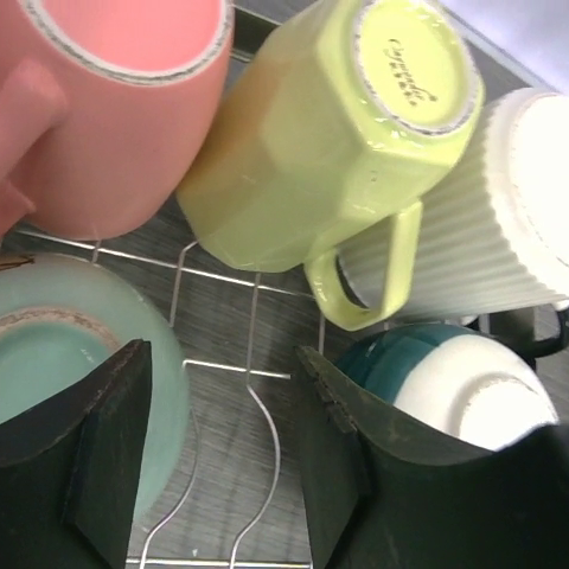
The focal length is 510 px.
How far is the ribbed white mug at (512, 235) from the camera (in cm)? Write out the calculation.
Physical size ≈ 8.0 cm
Opposite edges: (493, 102), (523, 308)
Apparent size = √((523 - 493)² + (308 - 102)²) = 208 px
Distance from the camera = focal length × physical size / apparent size = 510 × 8.0 / 208 = 19.6 cm
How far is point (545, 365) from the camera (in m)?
0.37
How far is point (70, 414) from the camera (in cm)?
8.8
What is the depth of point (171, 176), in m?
0.17
